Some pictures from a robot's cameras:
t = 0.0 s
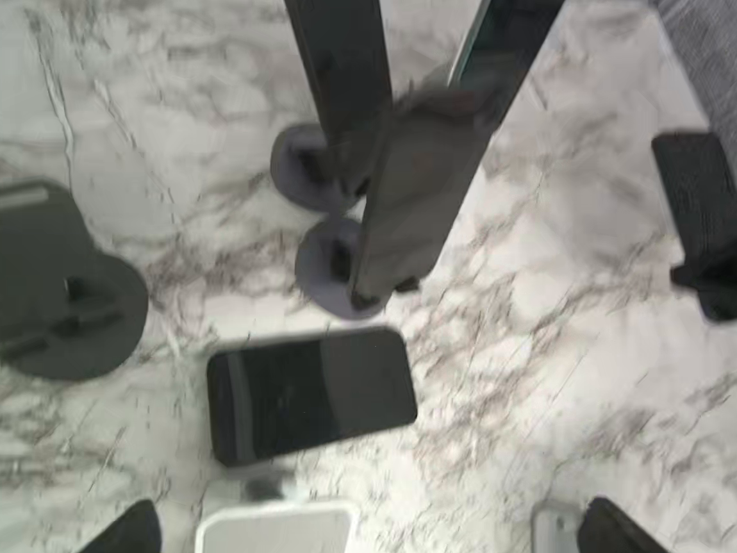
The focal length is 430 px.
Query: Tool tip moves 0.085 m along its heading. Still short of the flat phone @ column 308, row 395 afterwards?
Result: yes
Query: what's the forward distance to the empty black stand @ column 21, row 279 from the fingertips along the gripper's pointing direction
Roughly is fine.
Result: 0.12 m
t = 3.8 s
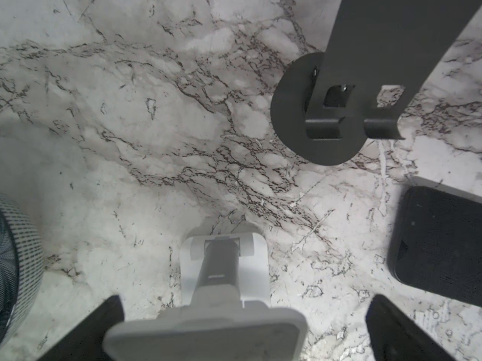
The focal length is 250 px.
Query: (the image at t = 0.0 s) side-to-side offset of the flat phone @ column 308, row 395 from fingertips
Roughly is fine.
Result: left: 0.04 m
